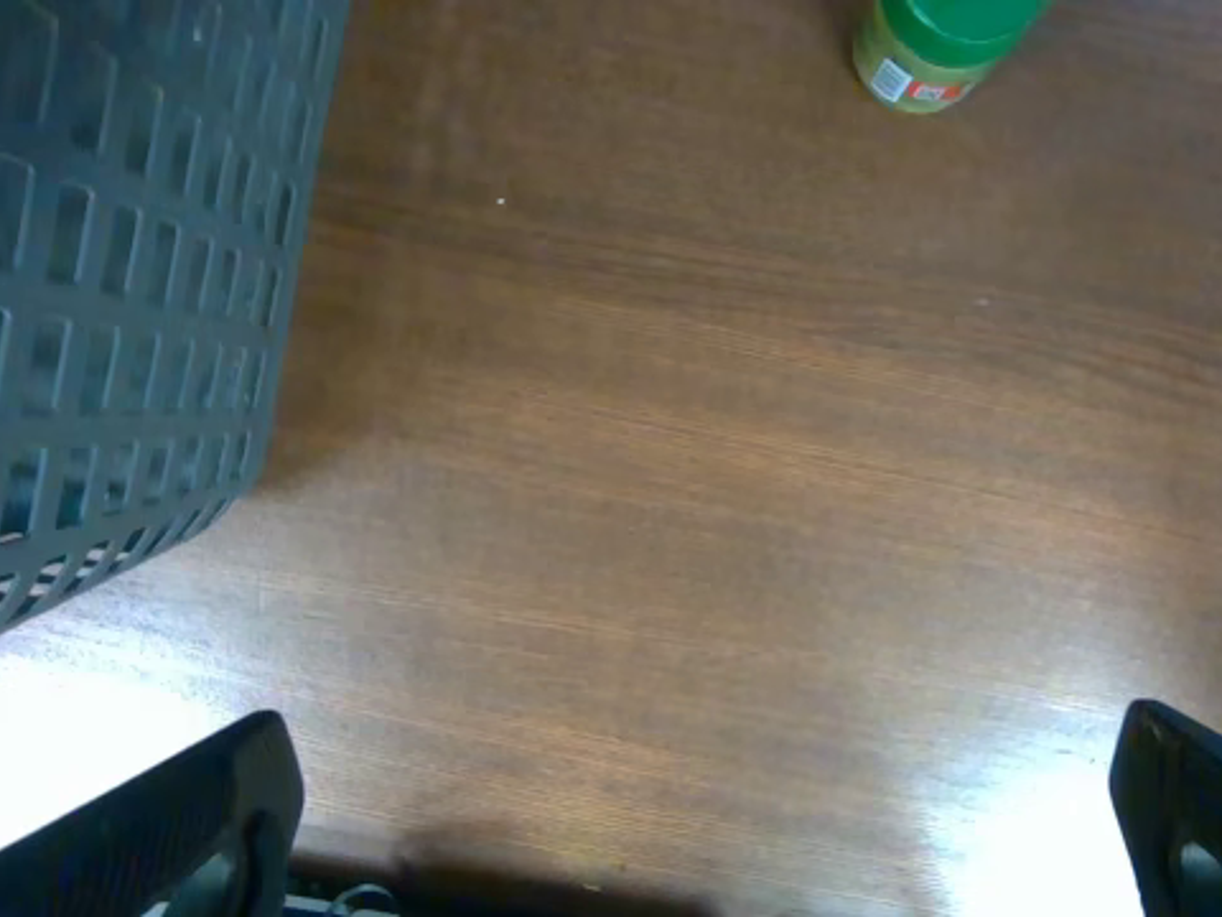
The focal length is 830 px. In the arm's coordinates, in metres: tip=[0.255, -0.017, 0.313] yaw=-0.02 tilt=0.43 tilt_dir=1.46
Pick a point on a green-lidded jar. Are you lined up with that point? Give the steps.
Green-lidded jar: at (938, 47)
Spot straight below the gripper: (684, 510)
Error right in the picture ≈ 0.105 m
Error up in the picture ≈ 0.202 m
Picture right, in the arm's axes = (cos(yaw), sin(yaw)) = (cos(-0.02), sin(-0.02)) = (1.000, -0.020)
Picture up, in the arm's axes = (-sin(yaw), cos(yaw)) = (0.020, 1.000)
Move = error right × picture right + error up × picture up = 0.105 × (1.000, -0.020) + 0.202 × (0.020, 1.000) = (0.109, 0.200) m
Target = tip + move = (0.255, -0.017) + (0.109, 0.200) = (0.364, 0.183) m
Distance to move = √(0.109² + 0.200²) = 0.228 m
Lined up (within 0.02 m)? 0.228 ≥ 0.02, so no
